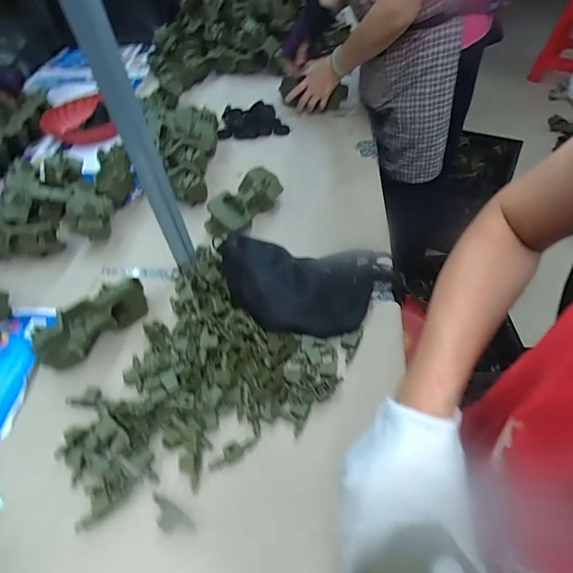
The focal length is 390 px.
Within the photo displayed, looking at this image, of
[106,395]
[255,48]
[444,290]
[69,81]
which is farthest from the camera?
[69,81]

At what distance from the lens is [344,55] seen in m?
0.895

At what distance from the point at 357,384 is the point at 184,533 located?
0.957 feet

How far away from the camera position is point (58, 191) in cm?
84.2

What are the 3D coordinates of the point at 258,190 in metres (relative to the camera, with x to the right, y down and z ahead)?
(-0.058, -0.196, 0.791)

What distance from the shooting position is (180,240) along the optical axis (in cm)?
65.3

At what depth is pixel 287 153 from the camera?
97.7 centimetres

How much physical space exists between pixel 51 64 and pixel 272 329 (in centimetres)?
143.2

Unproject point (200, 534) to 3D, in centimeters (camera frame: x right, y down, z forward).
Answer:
(-10.0, 28.9, 45.2)

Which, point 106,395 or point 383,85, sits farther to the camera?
point 383,85

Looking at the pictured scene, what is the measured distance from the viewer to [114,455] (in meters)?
0.505

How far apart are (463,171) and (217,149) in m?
1.036

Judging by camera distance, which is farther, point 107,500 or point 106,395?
point 106,395

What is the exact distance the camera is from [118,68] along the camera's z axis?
465 millimetres

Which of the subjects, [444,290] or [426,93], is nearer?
[444,290]

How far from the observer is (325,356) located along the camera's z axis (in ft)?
1.955

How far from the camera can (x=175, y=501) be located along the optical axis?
1.572 ft

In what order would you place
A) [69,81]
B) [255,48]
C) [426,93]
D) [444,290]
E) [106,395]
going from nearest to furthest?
[444,290], [106,395], [426,93], [255,48], [69,81]

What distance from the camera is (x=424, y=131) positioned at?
99.8 centimetres

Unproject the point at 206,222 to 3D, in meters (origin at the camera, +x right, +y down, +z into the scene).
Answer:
(-0.157, -0.126, 0.764)

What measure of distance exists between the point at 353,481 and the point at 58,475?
457 mm

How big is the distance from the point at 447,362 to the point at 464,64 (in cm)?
87.8

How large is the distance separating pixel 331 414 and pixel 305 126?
0.805 meters
